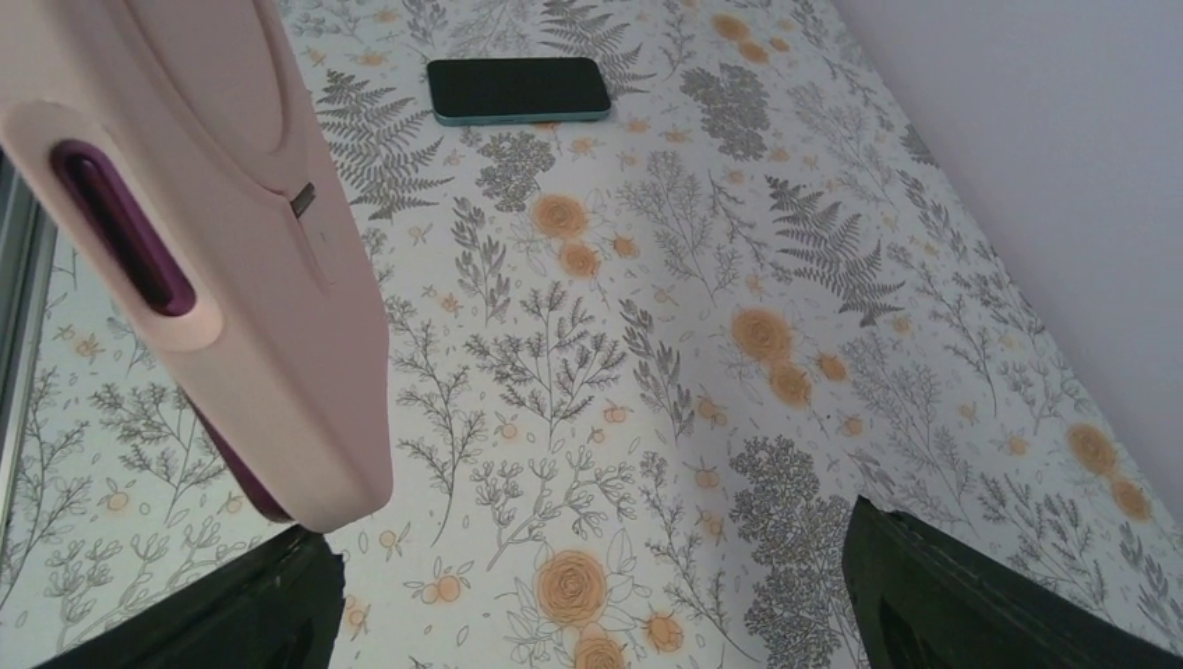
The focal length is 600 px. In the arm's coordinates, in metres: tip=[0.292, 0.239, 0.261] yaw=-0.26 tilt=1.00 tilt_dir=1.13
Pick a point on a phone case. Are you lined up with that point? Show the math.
Phone case: pixel (162, 140)
Where the gripper would land, going straight down: (484, 646)
Offset right in the image: about -0.060 m
Offset up in the image: about 0.032 m
Image right, in the arm's axes = (cos(yaw), sin(yaw)) = (cos(-0.26), sin(-0.26)) = (0.966, -0.257)
Image up, in the arm's axes = (-sin(yaw), cos(yaw)) = (0.257, 0.966)
Move = offset right * image right + offset up * image up = -0.060 * (0.966, -0.257) + 0.032 * (0.257, 0.966) = (-0.050, 0.046) m
New position = tip + move = (0.292, 0.239) + (-0.050, 0.046) = (0.242, 0.285) m
Distance to move = sqrt((-0.050)^2 + 0.046^2) = 0.068 m
Lined up (within 0.02 m)? 0.068 >= 0.02, so no
